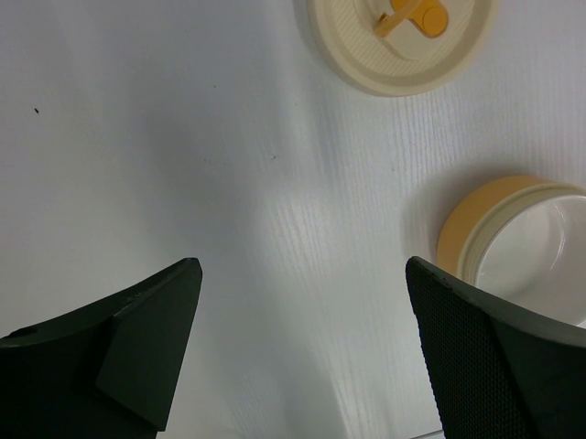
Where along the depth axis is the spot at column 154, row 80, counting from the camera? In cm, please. 22.2 cm
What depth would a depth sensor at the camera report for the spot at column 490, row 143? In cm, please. 25.9 cm
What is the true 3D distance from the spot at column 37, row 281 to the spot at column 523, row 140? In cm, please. 36.9 cm
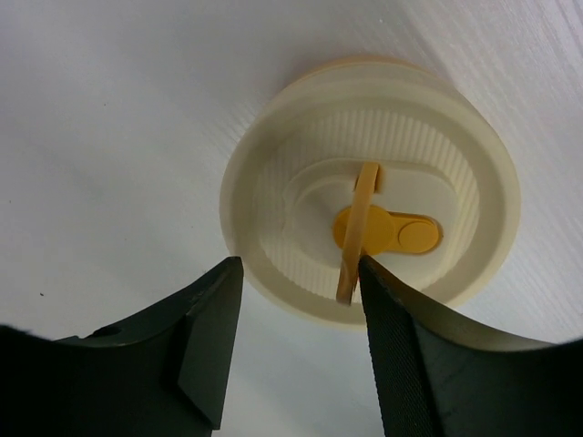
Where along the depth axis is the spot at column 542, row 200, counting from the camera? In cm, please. 18.9 cm
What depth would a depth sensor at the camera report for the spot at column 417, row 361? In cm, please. 7.4 cm
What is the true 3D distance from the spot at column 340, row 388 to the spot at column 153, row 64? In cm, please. 27.7 cm
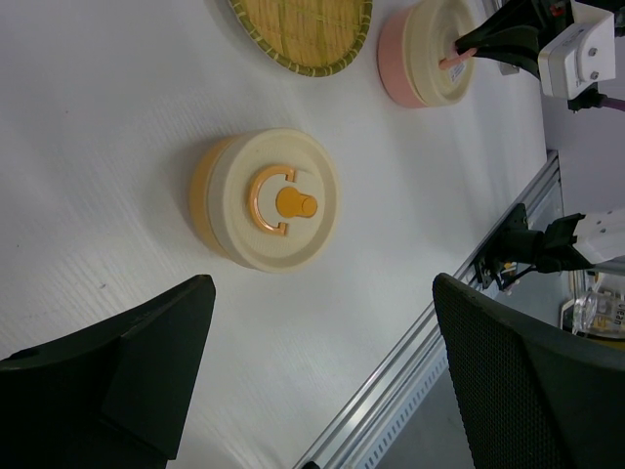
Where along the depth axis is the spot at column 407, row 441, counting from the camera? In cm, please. 58.0 cm
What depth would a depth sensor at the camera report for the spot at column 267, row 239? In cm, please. 29.9 cm
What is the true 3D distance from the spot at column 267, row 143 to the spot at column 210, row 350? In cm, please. 19.3 cm
